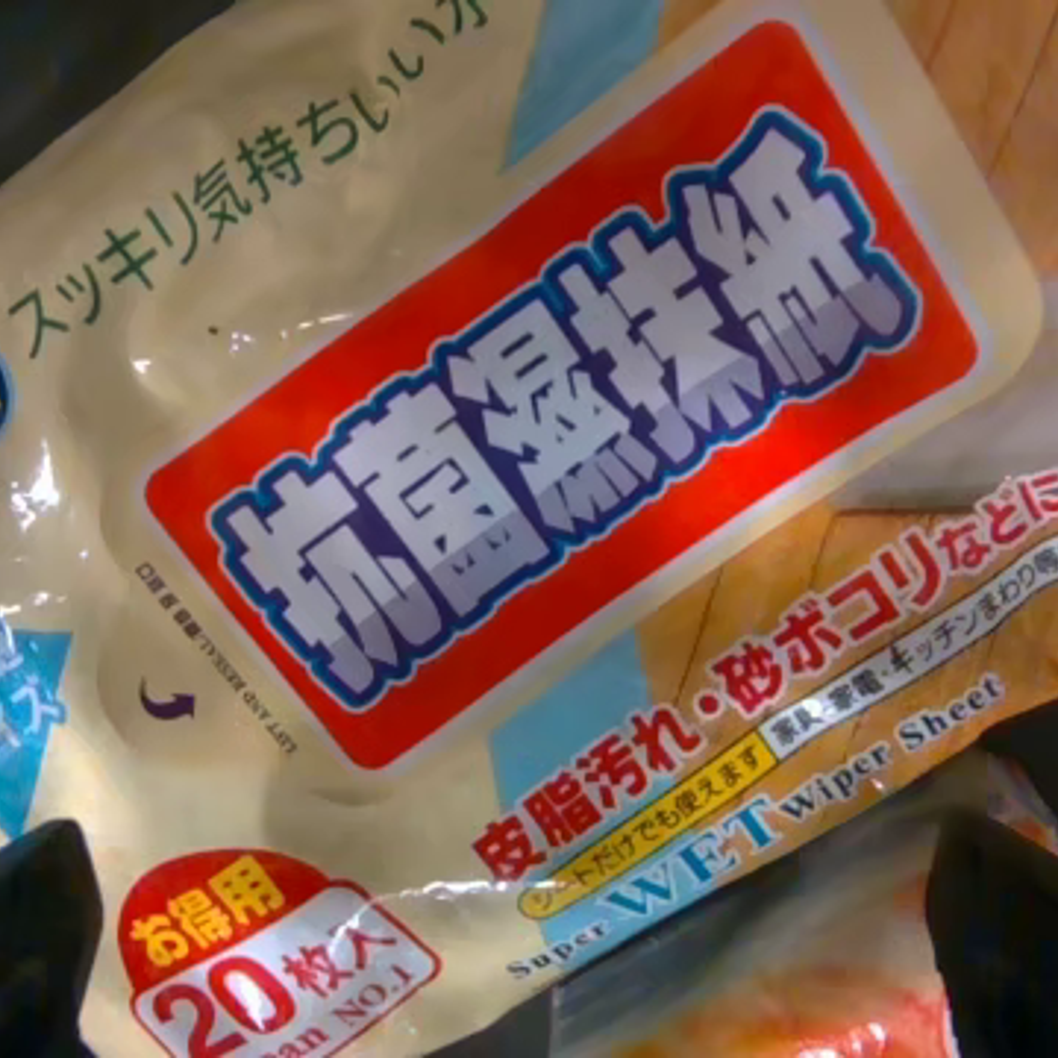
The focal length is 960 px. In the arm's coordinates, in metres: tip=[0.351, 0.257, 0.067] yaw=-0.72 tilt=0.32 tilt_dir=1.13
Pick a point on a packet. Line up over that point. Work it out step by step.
Packet: pixel (277, 533)
Spot straight below the gripper: (523, 797)
Gap right in the picture ≈ -0.027 m
Gap up in the picture ≈ 0.031 m
Picture right, in the arm's axes = (cos(yaw), sin(yaw)) = (cos(-0.72), sin(-0.72)) = (0.752, -0.659)
Picture up, in the arm's axes = (-sin(yaw), cos(yaw)) = (0.659, 0.752)
Move = gap right × picture right + gap up × picture up = -0.027 × (0.752, -0.659) + 0.031 × (0.659, 0.752) = (0.000, 0.041) m
Goal = tip + move = (0.351, 0.257) + (0.000, 0.041) = (0.351, 0.298) m
Length of the move = √(0.000² + 0.041²) = 0.041 m
Lined up to begin with (within 0.02 m)? 0.041 ≥ 0.02, so no
